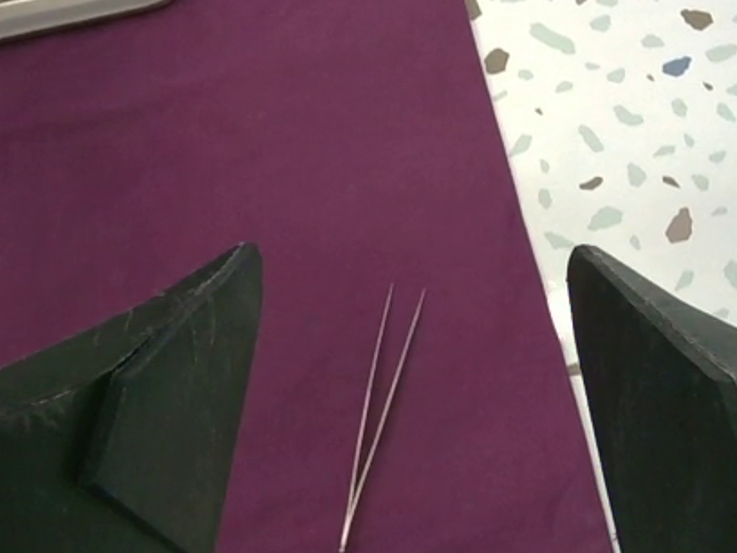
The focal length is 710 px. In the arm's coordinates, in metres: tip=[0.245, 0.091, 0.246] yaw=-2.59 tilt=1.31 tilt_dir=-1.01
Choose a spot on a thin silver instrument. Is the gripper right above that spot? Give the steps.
Thin silver instrument: at (356, 476)
Going straight down, the gripper lands at: (440, 408)
Error right in the picture ≈ -0.040 m
Error up in the picture ≈ -0.031 m
Picture right, in the arm's axes = (cos(yaw), sin(yaw)) = (cos(-2.59), sin(-2.59)) = (-0.852, -0.524)
Picture up, in the arm's axes = (-sin(yaw), cos(yaw)) = (0.524, -0.852)
Move = error right · picture right + error up · picture up = -0.040 · (-0.852, -0.524) + (-0.031) · (0.524, -0.852) = (0.018, 0.047) m
New position = tip + move = (0.245, 0.091) + (0.018, 0.047) = (0.263, 0.138) m
Distance to move = √(0.018² + 0.047²) = 0.050 m
Lined up (within 0.02 m)? 0.050 ≥ 0.02, so no
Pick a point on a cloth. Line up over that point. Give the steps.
Cloth: at (22, 187)
Going straight down, the gripper lands at: (440, 408)
Error right in the picture ≈ -0.239 m
Error up in the picture ≈ 0.121 m
Picture right, in the arm's axes = (cos(yaw), sin(yaw)) = (cos(-2.59), sin(-2.59)) = (-0.852, -0.524)
Picture up, in the arm's axes = (-sin(yaw), cos(yaw)) = (0.524, -0.852)
Move = error right · picture right + error up · picture up = -0.239 · (-0.852, -0.524) + 0.121 · (0.524, -0.852) = (0.267, 0.022) m
New position = tip + move = (0.245, 0.091) + (0.267, 0.022) = (0.512, 0.113) m
Distance to move = √(0.267² + 0.022²) = 0.268 m
Lined up before moving (within 0.02 m)? 0.268 ≥ 0.02, so no
